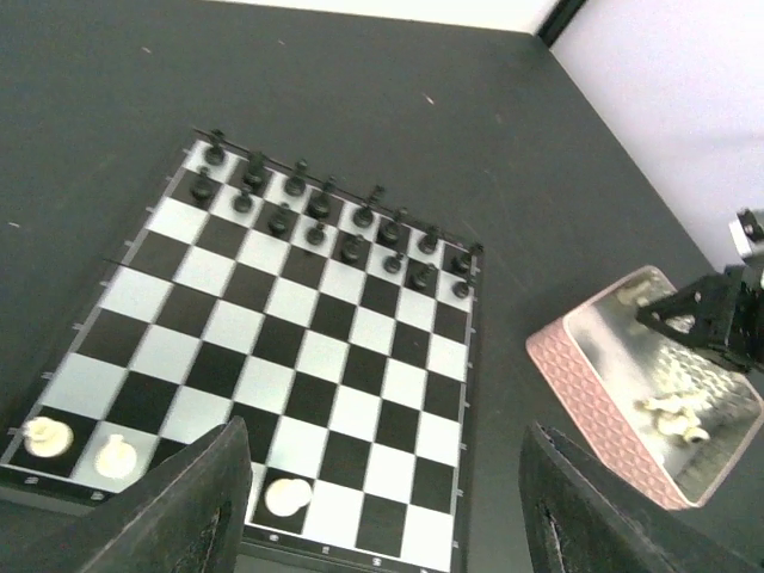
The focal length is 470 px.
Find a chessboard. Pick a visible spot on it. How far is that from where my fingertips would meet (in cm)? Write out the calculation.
Where the fingertips would meet: pixel (386, 451), depth ≈ 9.6 cm
Chessboard: pixel (275, 299), depth ≈ 33.1 cm
Ahead = object depth − fingertip depth = 33.1 − 9.6 = 23.5 cm
Right of the fingertips ≈ -7.7 cm
Down from the fingertips ≈ -2.7 cm
Total distance = √(ahead² + right² + down²) = √(23.5² + (-7.7)² + (-2.7)²) = 24.9 cm
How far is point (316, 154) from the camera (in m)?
0.434
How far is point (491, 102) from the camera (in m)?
0.598
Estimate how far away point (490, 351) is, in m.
0.402
